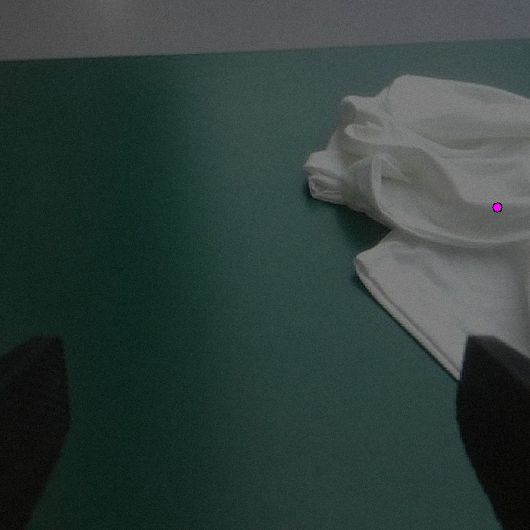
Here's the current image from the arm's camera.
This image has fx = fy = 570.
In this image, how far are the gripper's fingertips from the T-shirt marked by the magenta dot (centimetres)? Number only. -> 33.8
